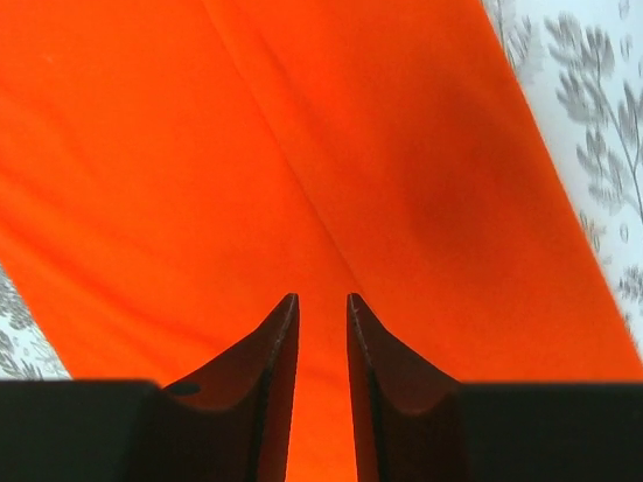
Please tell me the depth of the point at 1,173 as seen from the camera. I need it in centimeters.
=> approximately 28.8 centimeters
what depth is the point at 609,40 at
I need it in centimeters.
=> approximately 18.7 centimeters
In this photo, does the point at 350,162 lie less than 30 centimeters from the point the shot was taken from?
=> yes
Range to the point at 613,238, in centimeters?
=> approximately 20.6 centimeters
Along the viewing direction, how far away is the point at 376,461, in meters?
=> approximately 0.065 meters
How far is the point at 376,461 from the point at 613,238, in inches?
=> approximately 7.5 inches
